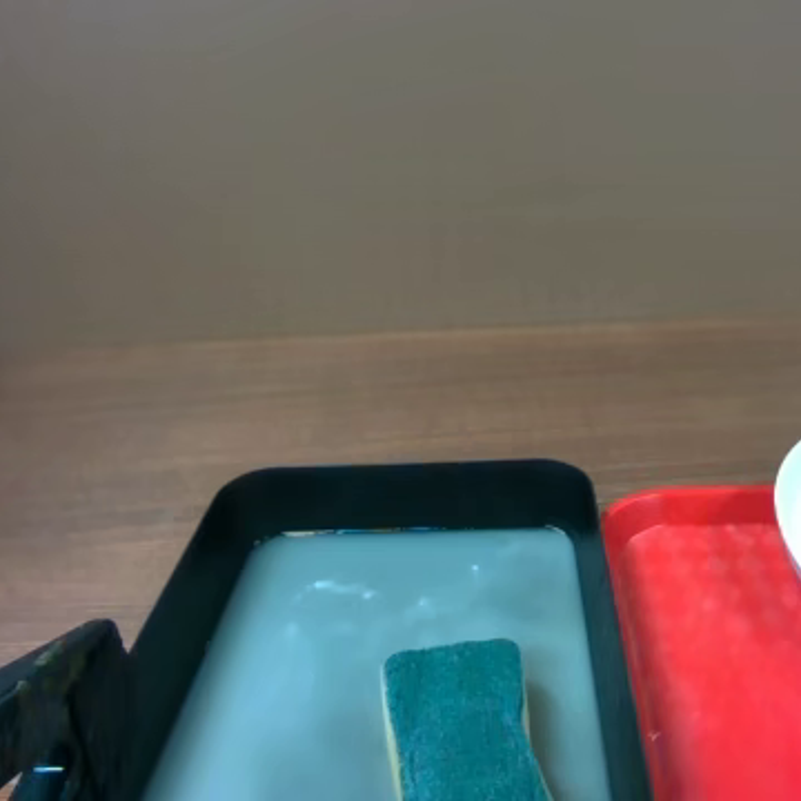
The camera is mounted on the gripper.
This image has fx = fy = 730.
1. find the forward offset of the sponge @ (463, 717) from the fingertips along the tool axis
Round it. Tell me briefly.
0.11 meters in the pointing direction.
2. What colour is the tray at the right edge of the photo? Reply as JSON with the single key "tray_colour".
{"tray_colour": "red"}
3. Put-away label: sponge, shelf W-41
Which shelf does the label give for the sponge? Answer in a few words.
Shelf W-41
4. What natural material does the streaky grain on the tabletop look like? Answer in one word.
Wood
5. How far do the fingertips need to slide left or right to match up with the sponge @ (463, 717)? Round it. Answer in a sentence.
It's 0.01 meters to the left.
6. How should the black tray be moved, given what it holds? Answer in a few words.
Keep it level to avoid spills
